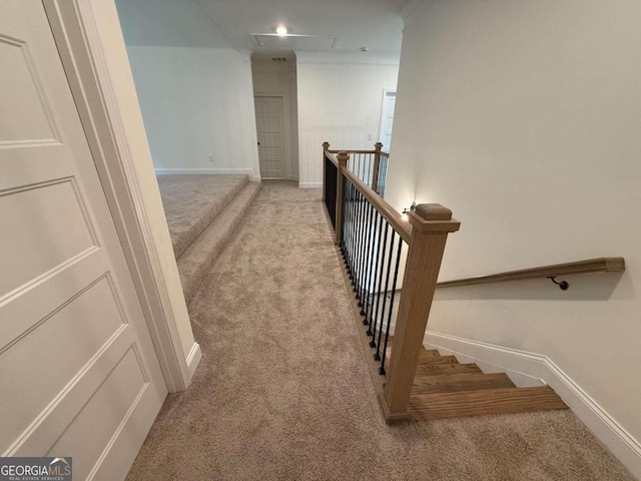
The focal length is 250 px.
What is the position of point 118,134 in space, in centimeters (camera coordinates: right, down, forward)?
(-64, -34, 78)

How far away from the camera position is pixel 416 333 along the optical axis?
35.9 inches

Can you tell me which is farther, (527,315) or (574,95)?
(527,315)

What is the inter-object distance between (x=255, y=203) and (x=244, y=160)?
4.36ft

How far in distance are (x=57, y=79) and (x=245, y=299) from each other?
154cm

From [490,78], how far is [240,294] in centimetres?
245

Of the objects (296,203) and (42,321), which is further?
(296,203)

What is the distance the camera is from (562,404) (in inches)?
46.1

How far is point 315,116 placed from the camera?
17.2 ft

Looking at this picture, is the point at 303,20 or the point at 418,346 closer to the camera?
the point at 418,346

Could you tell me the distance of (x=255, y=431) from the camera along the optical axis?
3.47 feet

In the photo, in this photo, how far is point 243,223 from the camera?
11.5 feet

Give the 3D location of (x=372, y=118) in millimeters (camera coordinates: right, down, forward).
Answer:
(1116, -2634, 5309)

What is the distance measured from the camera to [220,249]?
2631 millimetres

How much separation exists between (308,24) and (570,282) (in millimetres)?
4203

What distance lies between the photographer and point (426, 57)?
271 cm

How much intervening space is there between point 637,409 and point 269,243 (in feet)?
9.01

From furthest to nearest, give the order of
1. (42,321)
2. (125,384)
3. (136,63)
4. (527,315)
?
(136,63), (527,315), (125,384), (42,321)

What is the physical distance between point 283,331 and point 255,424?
1.86 feet

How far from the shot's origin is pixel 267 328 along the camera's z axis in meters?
1.63

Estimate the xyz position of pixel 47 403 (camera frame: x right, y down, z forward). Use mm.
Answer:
(-725, 432, 652)

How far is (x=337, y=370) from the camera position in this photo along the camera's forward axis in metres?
1.35

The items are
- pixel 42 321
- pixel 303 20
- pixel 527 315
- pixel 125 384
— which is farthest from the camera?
pixel 303 20
